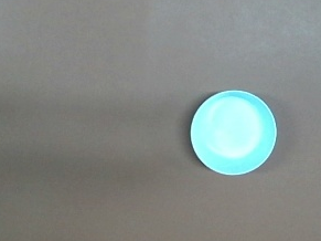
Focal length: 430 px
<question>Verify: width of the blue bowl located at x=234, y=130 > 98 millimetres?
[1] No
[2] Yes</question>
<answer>2</answer>
